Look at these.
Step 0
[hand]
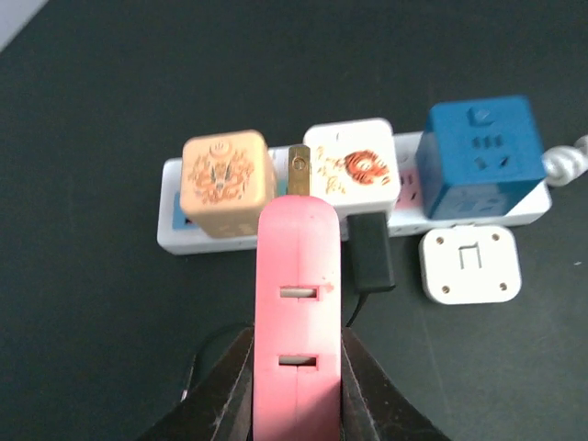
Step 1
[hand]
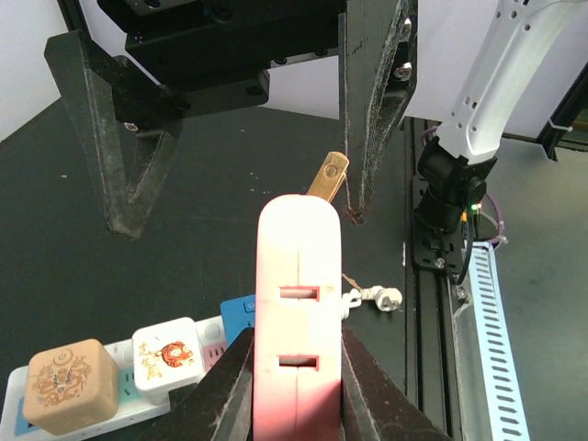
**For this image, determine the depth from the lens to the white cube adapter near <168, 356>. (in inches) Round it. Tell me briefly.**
About 12 in from the camera.

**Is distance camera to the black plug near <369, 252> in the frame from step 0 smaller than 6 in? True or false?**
false

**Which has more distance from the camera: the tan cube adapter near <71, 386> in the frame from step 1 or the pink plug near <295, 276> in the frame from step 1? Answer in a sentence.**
The tan cube adapter is more distant.

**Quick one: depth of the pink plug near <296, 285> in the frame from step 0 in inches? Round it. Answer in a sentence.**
I'd estimate 3 in.

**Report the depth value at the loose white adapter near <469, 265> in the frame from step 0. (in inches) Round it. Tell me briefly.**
10 in, roughly.

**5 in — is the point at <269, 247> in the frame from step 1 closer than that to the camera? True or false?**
true

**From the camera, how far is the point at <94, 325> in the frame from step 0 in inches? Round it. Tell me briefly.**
12 in or so.

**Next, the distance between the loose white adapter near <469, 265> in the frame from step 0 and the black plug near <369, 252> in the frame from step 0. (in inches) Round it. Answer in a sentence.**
It's about 4 in.

